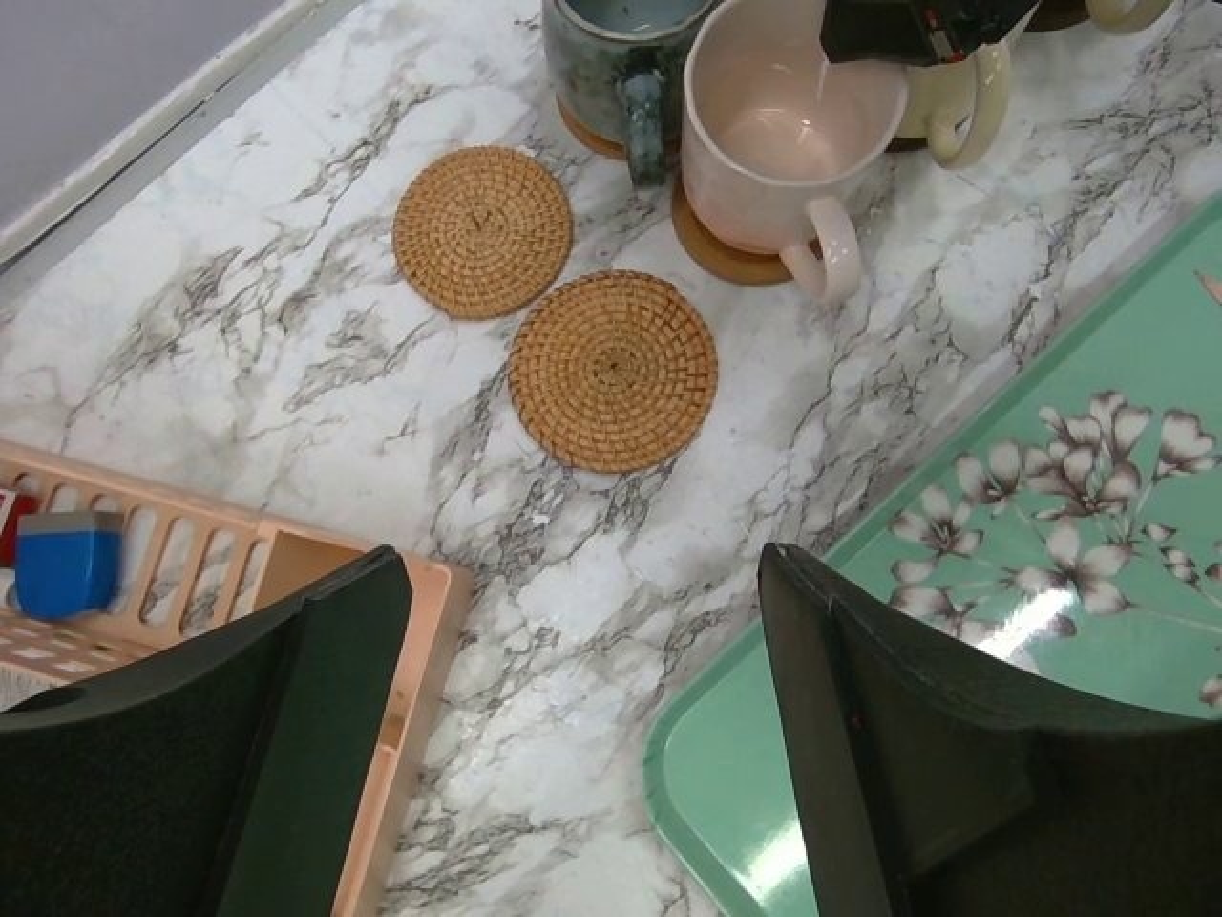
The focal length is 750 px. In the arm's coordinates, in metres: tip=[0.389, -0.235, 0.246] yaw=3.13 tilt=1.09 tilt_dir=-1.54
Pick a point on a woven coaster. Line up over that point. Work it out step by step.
Woven coaster: pixel (613, 362)
Spot straight below the gripper: (636, 604)
Gap right in the image ≈ -0.010 m
Gap up in the image ≈ 0.122 m
Image right, in the arm's axes = (cos(yaw), sin(yaw)) = (cos(3.13), sin(3.13)) = (-1.000, 0.012)
Image up, in the arm's axes = (-sin(yaw), cos(yaw)) = (-0.012, -1.000)
Move = gap right × image right + gap up × image up = -0.010 × (-1.000, 0.012) + 0.122 × (-0.012, -1.000) = (0.009, -0.122) m
New position = tip + move = (0.389, -0.235) + (0.009, -0.122) = (0.398, -0.357) m
Distance to move = √(0.009² + (-0.122)²) = 0.122 m
Already lined up (within 0.02 m)? 0.122 ≥ 0.02, so no
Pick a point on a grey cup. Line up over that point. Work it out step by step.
Grey cup: pixel (617, 52)
Spot straight below the gripper: (636, 604)
Gap right in the image ≈ -0.002 m
Gap up in the image ≈ 0.233 m
Image right, in the arm's axes = (cos(yaw), sin(yaw)) = (cos(3.13), sin(3.13)) = (-1.000, 0.012)
Image up, in the arm's axes = (-sin(yaw), cos(yaw)) = (-0.012, -1.000)
Move = gap right × image right + gap up × image up = -0.002 × (-1.000, 0.012) + 0.233 × (-0.012, -1.000) = (-0.001, -0.233) m
New position = tip + move = (0.389, -0.235) + (-0.001, -0.233) = (0.388, -0.468) m
Distance to move = √((-0.001)² + (-0.233)²) = 0.233 m
Already lined up (within 0.02 m)? 0.233 ≥ 0.02, so no
